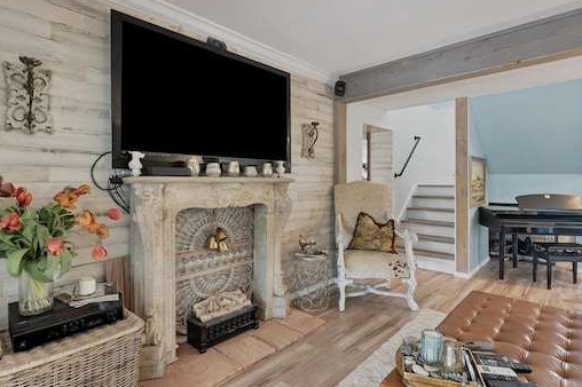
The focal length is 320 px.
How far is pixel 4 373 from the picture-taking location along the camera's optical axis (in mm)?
1380

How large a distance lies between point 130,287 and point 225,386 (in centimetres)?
90

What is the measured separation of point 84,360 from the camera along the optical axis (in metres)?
1.60

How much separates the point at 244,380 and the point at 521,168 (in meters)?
5.19

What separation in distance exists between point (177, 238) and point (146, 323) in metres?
0.63

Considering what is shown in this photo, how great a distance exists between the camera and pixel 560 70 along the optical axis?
322cm

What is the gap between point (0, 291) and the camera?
5.88 ft

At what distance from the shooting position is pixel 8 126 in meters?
1.74

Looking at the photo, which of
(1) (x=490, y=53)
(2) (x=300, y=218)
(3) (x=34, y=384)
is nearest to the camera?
(3) (x=34, y=384)

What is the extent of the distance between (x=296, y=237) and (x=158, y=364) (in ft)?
5.67

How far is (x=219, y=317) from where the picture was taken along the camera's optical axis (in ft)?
8.27

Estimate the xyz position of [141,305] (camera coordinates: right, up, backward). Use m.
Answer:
(-0.97, -0.72, -2.13)

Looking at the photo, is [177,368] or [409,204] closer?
[177,368]

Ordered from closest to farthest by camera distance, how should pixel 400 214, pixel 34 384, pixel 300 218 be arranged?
pixel 34 384 < pixel 300 218 < pixel 400 214

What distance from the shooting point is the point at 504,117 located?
4315 millimetres

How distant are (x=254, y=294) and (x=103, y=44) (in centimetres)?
233

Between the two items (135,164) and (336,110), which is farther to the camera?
(336,110)

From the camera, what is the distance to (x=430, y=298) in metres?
3.46

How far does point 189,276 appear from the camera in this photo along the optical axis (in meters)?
2.59

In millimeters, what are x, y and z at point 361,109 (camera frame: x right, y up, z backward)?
(970, 1157, -4233)

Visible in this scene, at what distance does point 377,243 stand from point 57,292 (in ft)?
8.87

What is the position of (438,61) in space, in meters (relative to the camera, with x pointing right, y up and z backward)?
(1.44, 1.29, -2.98)

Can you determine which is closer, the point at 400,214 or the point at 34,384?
the point at 34,384
